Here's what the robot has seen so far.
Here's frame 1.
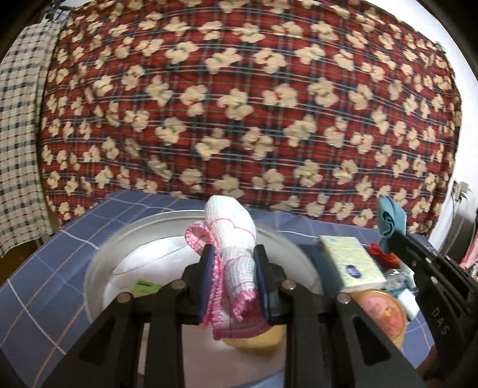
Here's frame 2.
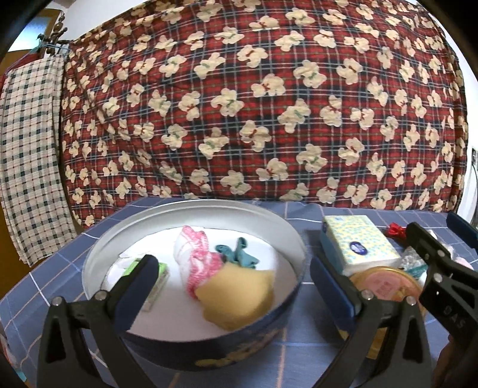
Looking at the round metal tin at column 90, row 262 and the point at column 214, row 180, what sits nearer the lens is the round metal tin at column 90, row 262.
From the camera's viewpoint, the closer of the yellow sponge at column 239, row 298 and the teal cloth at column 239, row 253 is the yellow sponge.
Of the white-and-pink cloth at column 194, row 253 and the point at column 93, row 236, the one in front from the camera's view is the white-and-pink cloth at column 194, row 253.
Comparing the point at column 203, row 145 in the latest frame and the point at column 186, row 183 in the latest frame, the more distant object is the point at column 186, row 183 in the latest frame.
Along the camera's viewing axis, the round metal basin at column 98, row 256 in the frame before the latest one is 6.7 in out.
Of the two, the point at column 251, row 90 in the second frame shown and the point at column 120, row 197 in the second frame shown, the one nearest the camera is the point at column 251, row 90 in the second frame shown.
